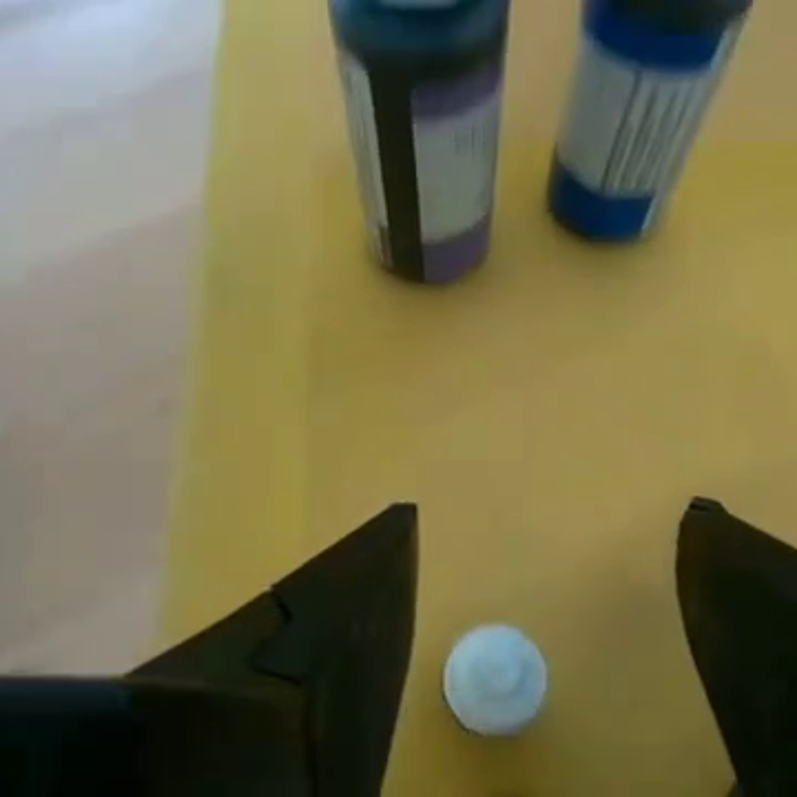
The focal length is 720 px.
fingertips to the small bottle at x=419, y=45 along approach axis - 2 in
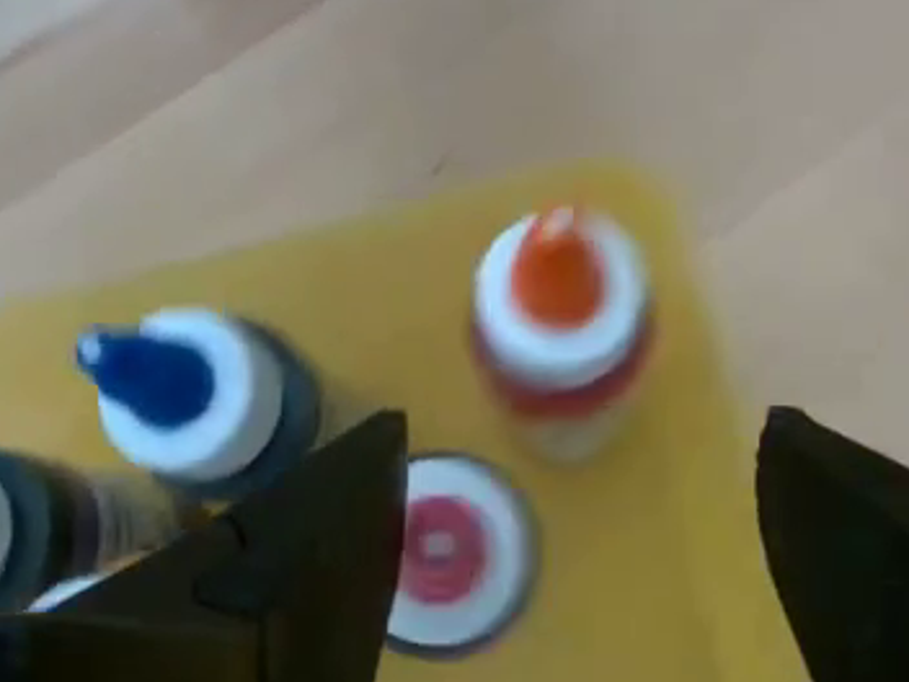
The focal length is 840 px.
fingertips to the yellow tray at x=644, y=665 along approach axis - 3 in
